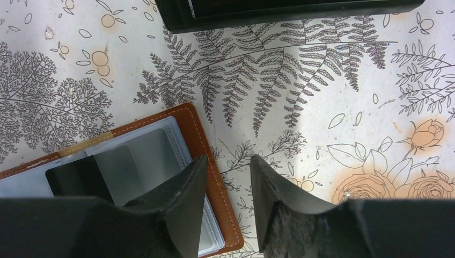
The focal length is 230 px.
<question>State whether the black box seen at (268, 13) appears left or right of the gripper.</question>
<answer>Going by the photo, right.</answer>
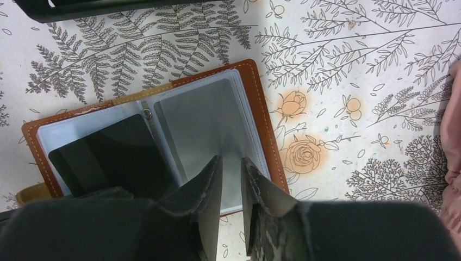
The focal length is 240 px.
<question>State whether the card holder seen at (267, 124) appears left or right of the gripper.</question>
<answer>Going by the photo, right.</answer>
